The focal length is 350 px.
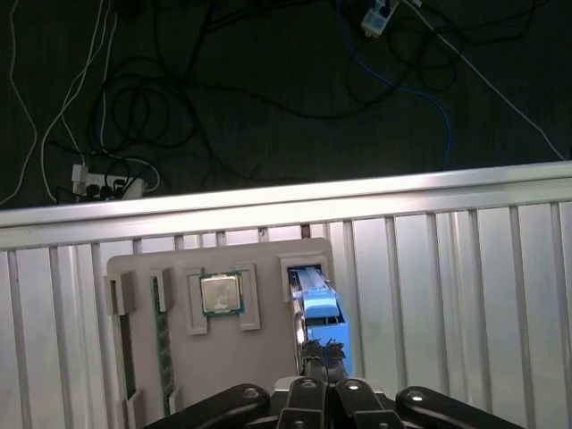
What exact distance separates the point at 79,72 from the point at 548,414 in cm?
140.6

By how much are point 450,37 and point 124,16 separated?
1064 mm

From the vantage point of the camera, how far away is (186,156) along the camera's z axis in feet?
3.754

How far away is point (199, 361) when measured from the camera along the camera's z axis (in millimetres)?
323

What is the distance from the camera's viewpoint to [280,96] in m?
1.138

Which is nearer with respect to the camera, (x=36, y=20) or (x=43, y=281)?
(x=43, y=281)

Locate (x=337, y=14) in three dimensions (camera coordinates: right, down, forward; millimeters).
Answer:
(166, -659, 1132)

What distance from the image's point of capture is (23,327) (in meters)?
0.327

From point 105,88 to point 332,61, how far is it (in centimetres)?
74.6

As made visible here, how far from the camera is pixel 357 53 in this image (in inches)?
44.86

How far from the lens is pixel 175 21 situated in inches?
44.46

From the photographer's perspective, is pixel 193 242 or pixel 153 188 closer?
pixel 193 242

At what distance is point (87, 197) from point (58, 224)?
910mm

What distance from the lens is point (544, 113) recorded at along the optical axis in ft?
3.786

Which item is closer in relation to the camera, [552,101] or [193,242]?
[193,242]

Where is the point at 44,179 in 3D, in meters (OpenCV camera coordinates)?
(-0.803, -0.132, 1.162)

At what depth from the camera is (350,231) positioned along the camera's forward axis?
0.332 m

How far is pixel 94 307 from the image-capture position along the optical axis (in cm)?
32.8

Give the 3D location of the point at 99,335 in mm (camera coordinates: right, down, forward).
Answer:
(-175, 109, 329)

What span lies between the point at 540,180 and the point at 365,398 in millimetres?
323

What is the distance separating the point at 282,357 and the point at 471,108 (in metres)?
1.139
